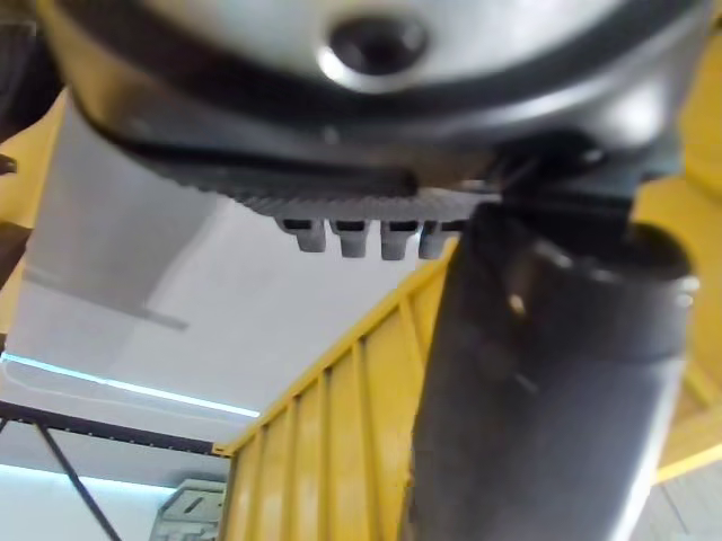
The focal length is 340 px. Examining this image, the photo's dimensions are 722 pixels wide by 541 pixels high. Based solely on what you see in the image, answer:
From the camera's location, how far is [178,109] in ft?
0.144

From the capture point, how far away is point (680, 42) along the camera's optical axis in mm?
40

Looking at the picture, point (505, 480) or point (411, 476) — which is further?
point (411, 476)

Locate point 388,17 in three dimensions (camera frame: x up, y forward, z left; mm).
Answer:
(31, 38, -1)

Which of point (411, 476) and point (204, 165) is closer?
point (204, 165)

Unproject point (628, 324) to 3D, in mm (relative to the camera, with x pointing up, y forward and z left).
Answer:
(-5, 44, -33)

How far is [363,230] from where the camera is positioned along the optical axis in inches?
4.42

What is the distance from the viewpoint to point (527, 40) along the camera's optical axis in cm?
4.0

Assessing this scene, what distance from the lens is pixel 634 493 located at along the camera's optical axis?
0.044 m

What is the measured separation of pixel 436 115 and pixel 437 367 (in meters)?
0.042

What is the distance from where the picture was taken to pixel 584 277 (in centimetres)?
4.5

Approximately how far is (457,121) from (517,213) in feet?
0.058

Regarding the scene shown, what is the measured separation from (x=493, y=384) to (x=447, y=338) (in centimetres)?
1.1

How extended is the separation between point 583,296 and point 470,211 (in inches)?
0.95

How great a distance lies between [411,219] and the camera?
0.231 feet

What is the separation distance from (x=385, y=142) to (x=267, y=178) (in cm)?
1.9

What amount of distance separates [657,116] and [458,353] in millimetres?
44

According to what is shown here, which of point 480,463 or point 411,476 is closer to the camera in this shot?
point 480,463

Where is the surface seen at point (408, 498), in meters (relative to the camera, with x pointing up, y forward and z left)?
(-0.046, 0.074, -0.007)

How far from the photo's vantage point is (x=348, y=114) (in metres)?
0.043

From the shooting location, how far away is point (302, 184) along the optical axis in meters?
0.053
